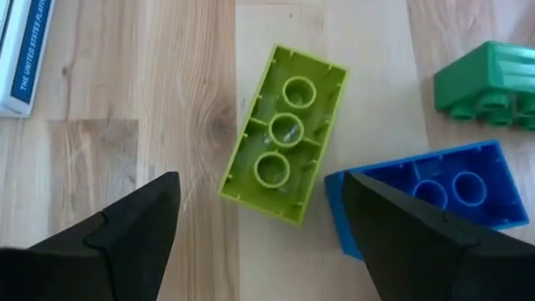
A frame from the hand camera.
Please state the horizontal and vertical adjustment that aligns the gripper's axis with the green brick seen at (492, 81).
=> right by 8.5 centimetres; up by 3.4 centimetres
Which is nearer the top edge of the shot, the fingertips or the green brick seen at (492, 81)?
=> the green brick seen at (492, 81)
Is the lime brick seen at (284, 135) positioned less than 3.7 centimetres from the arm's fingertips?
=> yes
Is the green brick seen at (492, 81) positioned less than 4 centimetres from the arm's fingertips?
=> no
